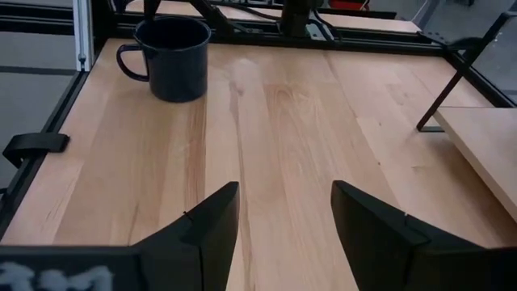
<question>To line the tool tip up with the black mug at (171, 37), do you move up or down in the image?</question>
<answer>up</answer>
<question>To line the tool tip up with the handle, do you move up or down in the image?</question>
<answer>up</answer>
<question>So how far away from us is the black mug in this picture (cm)? Digits only.</question>
<answer>38.5</answer>
<question>In the direction the gripper is pointing, how far off is the handle (cm)? Digits only.</question>
<answer>28.6</answer>
<question>Left of the end effector or right of it, where's the black mug?</question>
<answer>left</answer>
<question>Exercise: find the lateral displacement from the fingertips to the handle. Give it in cm.</question>
<answer>19.5 to the left</answer>
